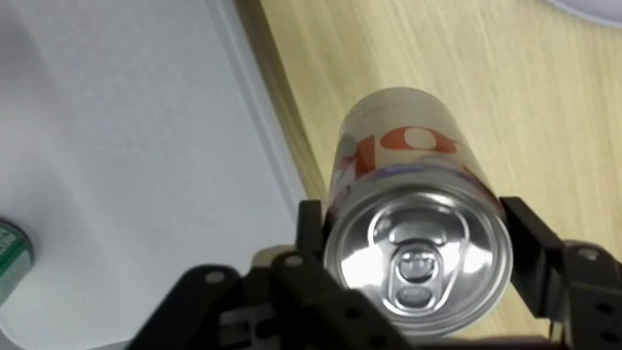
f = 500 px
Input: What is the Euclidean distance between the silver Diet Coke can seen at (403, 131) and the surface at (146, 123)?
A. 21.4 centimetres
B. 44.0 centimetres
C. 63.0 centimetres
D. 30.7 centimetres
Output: A.
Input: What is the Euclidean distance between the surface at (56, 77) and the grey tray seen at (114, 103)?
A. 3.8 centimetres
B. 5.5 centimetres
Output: A.
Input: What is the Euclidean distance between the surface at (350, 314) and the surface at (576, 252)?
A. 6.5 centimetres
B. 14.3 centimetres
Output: A.
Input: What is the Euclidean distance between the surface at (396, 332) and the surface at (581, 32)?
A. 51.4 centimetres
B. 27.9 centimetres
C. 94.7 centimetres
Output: B.
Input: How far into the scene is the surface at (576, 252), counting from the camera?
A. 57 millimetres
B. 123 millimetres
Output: B.
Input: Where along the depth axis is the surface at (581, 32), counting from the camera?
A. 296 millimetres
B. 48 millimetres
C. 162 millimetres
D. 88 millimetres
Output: A.
